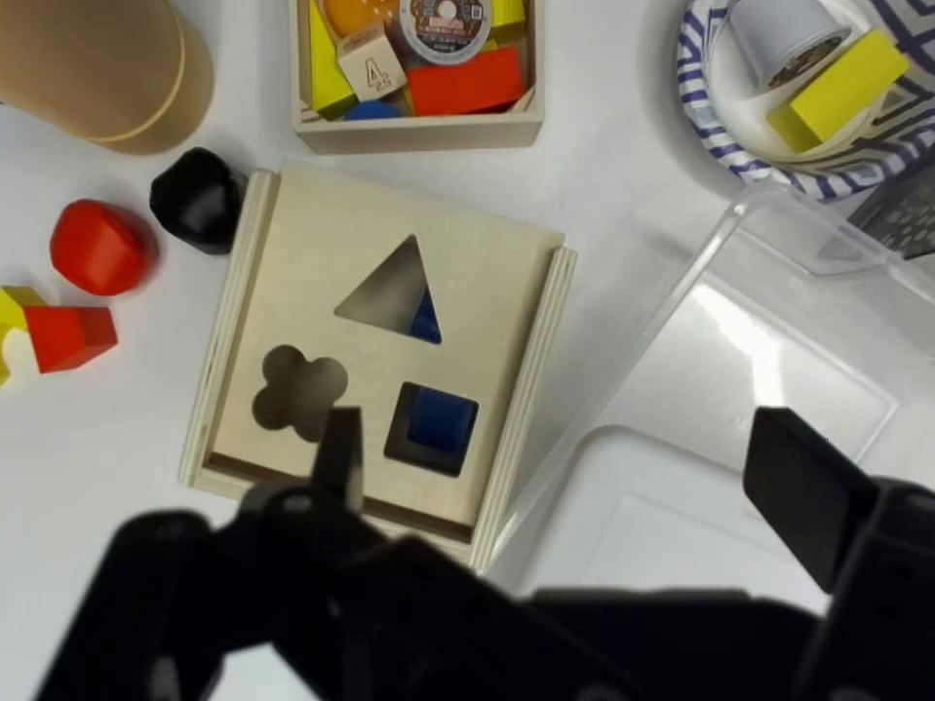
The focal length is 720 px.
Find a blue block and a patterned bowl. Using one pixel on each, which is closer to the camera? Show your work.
Blue block: at (443, 420), depth ≈ 31.4 cm
Patterned bowl: at (823, 174), depth ≈ 39.0 cm
Comparison: 31.4 < 39.0
Closer: blue block
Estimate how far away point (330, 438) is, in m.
0.14
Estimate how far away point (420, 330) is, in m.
0.31
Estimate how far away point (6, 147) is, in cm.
44.7
